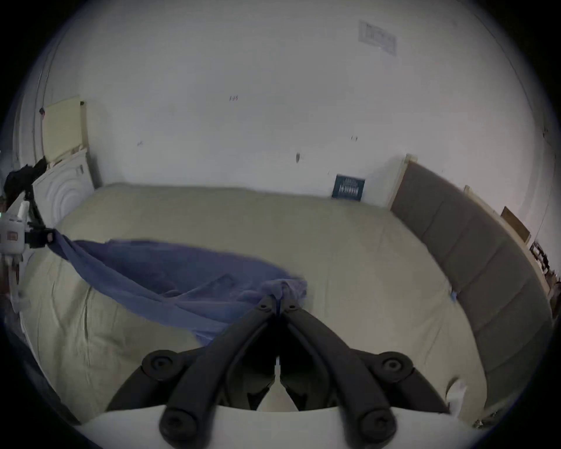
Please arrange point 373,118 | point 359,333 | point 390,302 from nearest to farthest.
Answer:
1. point 359,333
2. point 390,302
3. point 373,118

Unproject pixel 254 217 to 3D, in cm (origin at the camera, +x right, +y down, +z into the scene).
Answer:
(-9.8, -2.6, 62.1)

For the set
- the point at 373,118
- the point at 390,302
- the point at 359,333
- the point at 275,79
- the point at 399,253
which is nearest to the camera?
the point at 359,333

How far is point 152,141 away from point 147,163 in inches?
5.97

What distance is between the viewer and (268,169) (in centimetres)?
82.4

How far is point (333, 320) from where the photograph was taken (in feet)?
1.025

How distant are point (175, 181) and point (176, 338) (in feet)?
2.920

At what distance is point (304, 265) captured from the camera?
44.4cm

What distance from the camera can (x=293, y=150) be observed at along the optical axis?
76.6 cm

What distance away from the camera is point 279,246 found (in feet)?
1.641

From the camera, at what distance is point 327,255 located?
0.484 meters

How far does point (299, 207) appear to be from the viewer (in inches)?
28.58

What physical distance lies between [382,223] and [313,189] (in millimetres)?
404

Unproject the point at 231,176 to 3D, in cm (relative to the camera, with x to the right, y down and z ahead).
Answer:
(-26.5, -25.9, 84.2)

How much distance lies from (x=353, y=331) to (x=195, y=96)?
108.1 centimetres

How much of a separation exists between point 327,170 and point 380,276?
1.956ft

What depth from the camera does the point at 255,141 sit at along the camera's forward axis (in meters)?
0.741

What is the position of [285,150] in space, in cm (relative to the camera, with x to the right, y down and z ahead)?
(2.4, -36.5, 76.7)

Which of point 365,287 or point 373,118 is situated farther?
point 373,118

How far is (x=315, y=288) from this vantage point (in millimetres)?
382

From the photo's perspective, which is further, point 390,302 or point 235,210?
point 235,210

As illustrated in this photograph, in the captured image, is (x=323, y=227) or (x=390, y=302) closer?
(x=390, y=302)

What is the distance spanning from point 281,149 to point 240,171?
0.240 meters
